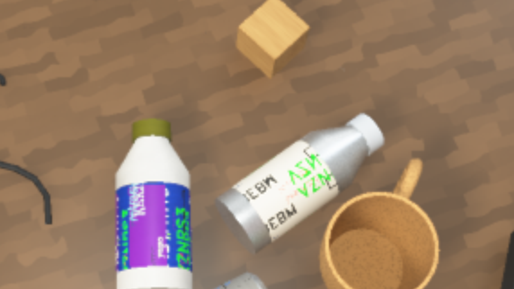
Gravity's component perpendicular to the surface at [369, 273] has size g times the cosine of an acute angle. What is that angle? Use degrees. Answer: 0
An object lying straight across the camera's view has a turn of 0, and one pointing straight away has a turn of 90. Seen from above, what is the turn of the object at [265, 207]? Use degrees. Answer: 37
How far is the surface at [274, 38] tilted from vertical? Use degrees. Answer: 90
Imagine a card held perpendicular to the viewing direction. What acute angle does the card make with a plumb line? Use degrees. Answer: 71
